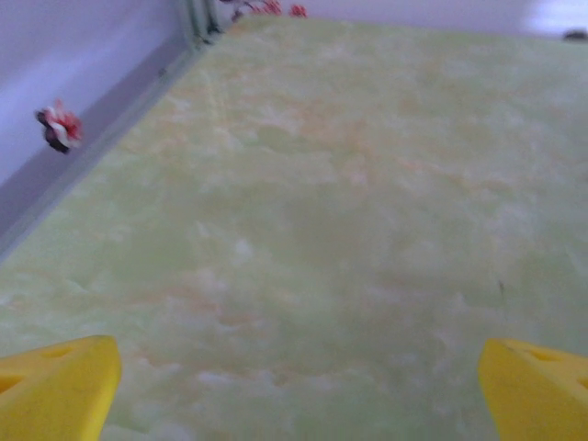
Input: From the camera's point of view, which is nearer: the spot at <67, 144> or the spot at <22, 284>? Tell me briefly.
Output: The spot at <22, 284> is nearer.
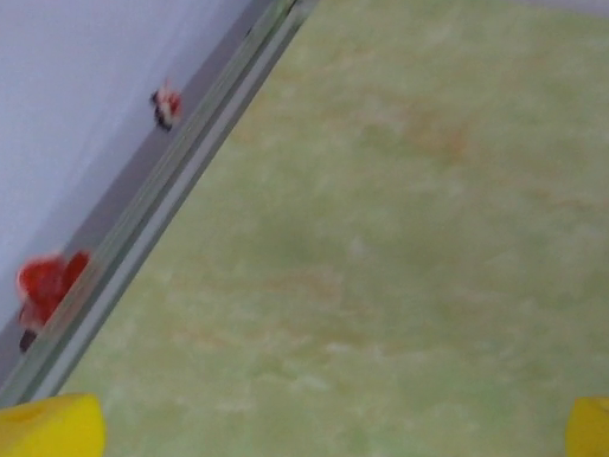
Input: From the camera's point of view, which is nearer: the spot at <229, 310> or the spot at <318, 113>? Tell me briefly.
Output: The spot at <229, 310> is nearer.
